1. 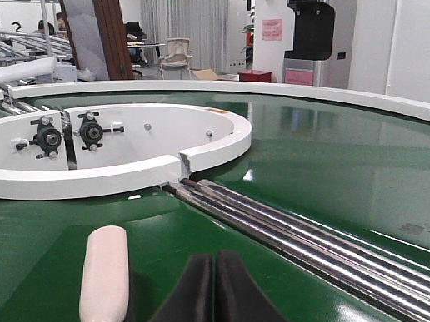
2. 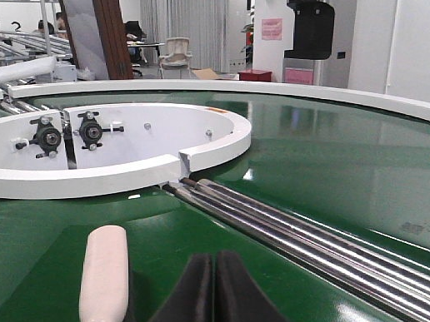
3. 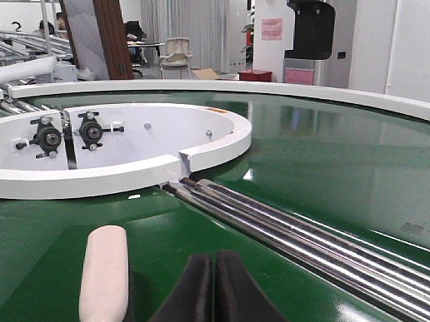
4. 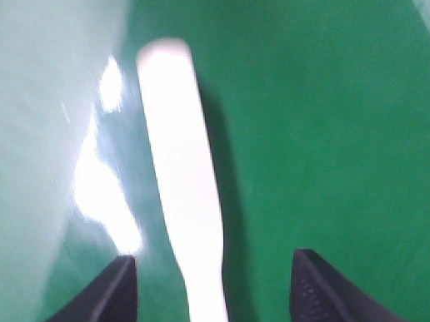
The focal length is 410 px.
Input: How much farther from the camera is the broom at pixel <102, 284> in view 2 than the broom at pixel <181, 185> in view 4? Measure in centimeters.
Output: 5.3 cm
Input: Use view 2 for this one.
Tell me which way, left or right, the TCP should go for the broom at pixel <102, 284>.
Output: Left
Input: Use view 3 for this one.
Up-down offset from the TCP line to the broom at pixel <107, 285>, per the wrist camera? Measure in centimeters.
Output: 12.1 cm down
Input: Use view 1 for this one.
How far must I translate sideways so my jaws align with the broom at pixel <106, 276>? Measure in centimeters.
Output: 8.2 cm to the left
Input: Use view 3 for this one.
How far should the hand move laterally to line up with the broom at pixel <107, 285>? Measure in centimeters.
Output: 7.9 cm to the left
